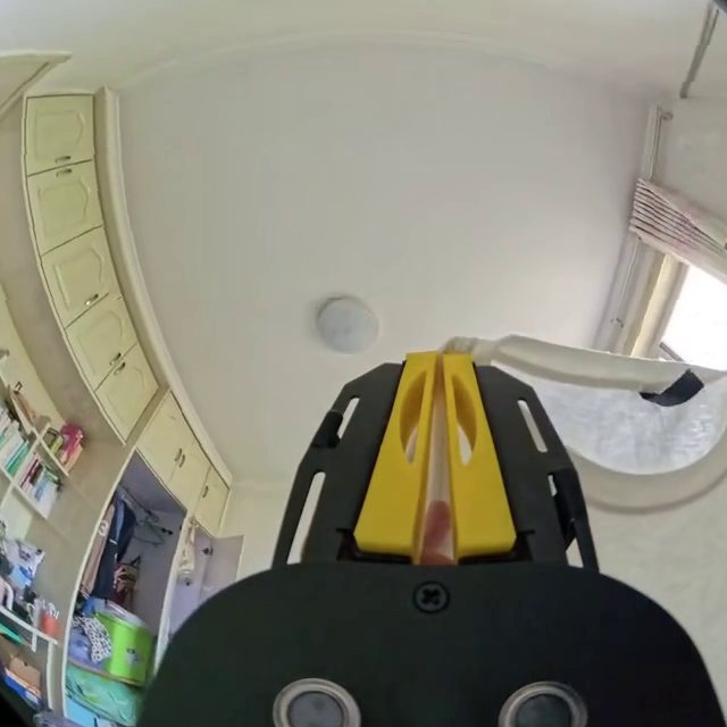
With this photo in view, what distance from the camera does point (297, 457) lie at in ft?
8.127

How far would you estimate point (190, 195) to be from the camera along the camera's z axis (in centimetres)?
130.7

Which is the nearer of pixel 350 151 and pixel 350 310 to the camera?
pixel 350 151

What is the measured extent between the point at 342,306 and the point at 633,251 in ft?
5.973

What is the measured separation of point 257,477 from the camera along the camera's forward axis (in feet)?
8.765

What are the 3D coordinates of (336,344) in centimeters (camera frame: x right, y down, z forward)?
(-15.7, -10.7, 186.4)

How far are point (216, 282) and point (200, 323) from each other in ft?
0.932

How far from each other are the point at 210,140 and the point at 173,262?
2.099 feet

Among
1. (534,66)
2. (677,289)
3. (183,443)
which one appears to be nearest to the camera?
(534,66)

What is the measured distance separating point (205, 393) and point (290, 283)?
1.012 metres

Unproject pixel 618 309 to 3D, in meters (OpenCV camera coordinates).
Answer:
(1.693, -0.358, 1.660)

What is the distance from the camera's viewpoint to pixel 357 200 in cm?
136.2

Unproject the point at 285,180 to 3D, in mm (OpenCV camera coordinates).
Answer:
(-385, -803, 1295)

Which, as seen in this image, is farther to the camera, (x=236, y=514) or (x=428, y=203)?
(x=236, y=514)

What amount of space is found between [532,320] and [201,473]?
251.6 cm

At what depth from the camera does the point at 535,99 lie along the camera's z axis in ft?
3.282

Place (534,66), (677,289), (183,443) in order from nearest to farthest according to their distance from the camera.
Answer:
(534,66) < (677,289) < (183,443)

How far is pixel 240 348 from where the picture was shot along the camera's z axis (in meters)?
1.845

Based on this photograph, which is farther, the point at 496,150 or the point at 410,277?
the point at 410,277

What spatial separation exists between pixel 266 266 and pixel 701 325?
2487mm

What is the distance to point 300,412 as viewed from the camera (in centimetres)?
219.4

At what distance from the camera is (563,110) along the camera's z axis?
1010 mm

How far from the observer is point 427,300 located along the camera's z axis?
1.693 metres
